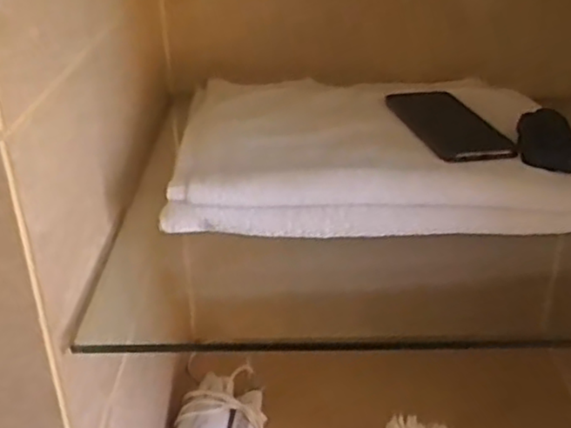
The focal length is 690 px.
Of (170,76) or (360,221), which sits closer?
(360,221)

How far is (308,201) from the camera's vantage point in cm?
60.7

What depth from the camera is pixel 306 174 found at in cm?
61.9

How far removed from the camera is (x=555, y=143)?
661 mm

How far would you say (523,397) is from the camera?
0.972 m

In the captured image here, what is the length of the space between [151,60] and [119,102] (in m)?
0.171

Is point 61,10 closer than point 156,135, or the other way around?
point 61,10

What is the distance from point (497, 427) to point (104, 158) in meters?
0.657

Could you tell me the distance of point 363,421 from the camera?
963 mm

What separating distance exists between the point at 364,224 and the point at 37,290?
0.917ft

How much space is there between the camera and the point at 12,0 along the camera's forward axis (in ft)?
1.421

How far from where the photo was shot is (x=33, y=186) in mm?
470

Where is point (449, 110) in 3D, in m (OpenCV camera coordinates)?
(0.180, -0.114, 0.753)

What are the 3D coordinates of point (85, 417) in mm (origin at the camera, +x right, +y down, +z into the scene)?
(-160, 163, 564)

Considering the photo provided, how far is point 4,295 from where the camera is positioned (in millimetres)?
471

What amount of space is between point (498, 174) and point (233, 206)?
9.56 inches

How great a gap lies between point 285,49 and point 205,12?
0.123 meters

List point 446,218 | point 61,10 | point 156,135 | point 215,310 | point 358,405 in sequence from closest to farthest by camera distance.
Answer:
point 61,10 < point 446,218 < point 156,135 < point 358,405 < point 215,310

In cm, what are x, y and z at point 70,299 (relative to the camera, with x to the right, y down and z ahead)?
(-16.3, 6.5, 53.5)

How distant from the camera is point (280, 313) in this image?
1098 millimetres

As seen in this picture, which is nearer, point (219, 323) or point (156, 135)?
point (156, 135)

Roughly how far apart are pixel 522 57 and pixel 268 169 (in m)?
0.545

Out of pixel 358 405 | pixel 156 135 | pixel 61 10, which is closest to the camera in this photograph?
pixel 61 10
